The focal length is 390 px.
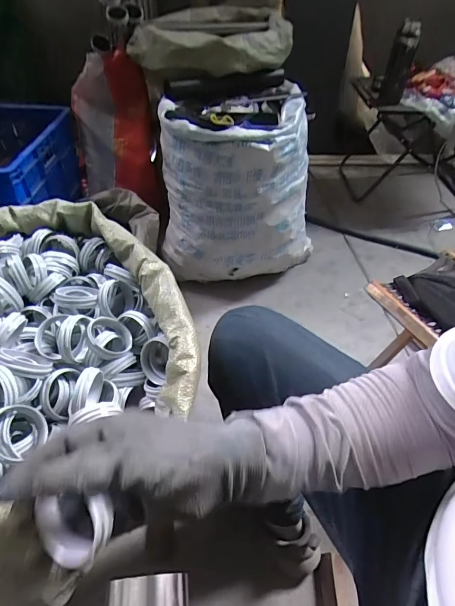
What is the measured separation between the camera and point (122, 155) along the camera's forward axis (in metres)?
1.272

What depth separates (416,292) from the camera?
81.1 centimetres

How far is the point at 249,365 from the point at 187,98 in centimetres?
82.7

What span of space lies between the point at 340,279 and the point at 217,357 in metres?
0.807

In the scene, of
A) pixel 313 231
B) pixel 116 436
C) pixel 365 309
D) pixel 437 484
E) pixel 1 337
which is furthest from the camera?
pixel 313 231

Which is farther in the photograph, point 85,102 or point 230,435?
point 85,102

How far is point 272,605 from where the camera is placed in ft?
2.276

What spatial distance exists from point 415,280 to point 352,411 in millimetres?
577

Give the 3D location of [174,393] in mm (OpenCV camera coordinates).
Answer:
(-59, 100, 427)

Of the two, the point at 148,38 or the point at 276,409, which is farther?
the point at 148,38

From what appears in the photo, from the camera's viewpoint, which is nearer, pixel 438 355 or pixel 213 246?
pixel 438 355

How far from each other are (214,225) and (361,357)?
22.08 inches

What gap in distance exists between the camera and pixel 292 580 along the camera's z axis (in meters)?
0.703

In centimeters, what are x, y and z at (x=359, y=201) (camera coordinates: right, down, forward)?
(50.8, -39.3, 149.9)

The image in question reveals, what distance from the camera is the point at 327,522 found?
1.541 feet

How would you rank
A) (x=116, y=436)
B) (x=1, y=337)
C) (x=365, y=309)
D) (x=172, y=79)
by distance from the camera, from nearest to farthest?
(x=116, y=436) → (x=1, y=337) → (x=172, y=79) → (x=365, y=309)

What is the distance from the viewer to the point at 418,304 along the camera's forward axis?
0.801m

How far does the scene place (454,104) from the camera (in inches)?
49.20

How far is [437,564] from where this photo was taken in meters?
0.324

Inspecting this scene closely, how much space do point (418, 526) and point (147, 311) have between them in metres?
0.407

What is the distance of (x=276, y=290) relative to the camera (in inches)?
48.11

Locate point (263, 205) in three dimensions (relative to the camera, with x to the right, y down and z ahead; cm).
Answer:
(9.4, -25.6, 101.6)

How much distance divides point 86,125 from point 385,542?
4.679 ft
